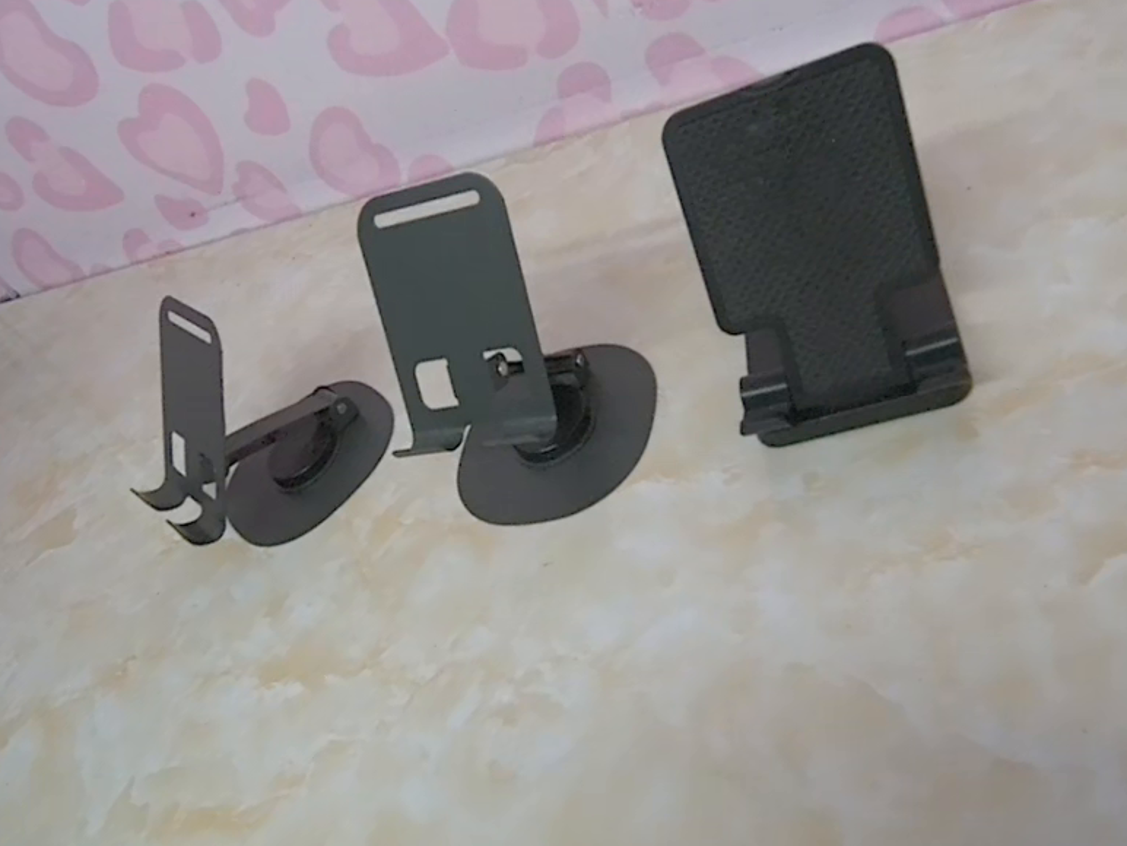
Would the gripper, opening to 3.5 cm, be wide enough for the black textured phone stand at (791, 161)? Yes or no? no
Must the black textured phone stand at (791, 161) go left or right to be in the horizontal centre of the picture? left
